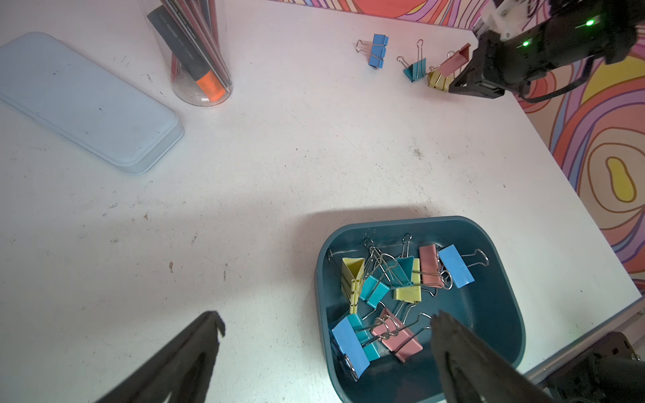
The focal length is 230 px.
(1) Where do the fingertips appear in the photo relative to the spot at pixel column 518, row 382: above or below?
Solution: Above
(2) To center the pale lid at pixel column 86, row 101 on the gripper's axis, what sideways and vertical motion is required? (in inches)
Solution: Left: 10.7 inches / up: 2.5 inches
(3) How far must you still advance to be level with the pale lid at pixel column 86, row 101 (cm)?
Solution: 21.7 centimeters
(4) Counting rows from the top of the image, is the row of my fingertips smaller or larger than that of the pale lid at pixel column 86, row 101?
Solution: Larger
